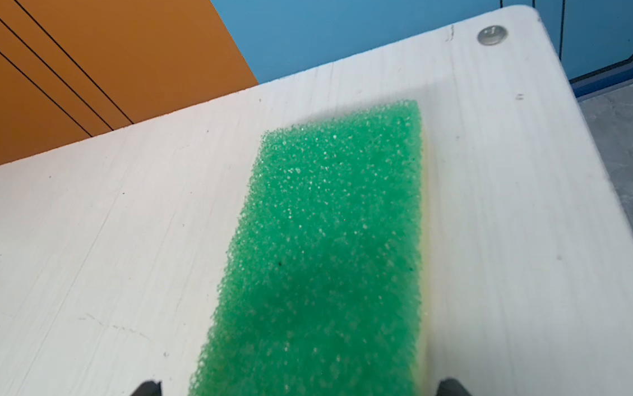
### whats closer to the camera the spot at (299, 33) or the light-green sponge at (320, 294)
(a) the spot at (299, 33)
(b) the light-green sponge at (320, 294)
(b) the light-green sponge at (320, 294)

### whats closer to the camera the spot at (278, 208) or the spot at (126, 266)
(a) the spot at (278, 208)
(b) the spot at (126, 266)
(a) the spot at (278, 208)

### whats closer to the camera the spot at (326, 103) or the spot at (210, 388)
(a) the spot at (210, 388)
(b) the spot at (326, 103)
(a) the spot at (210, 388)

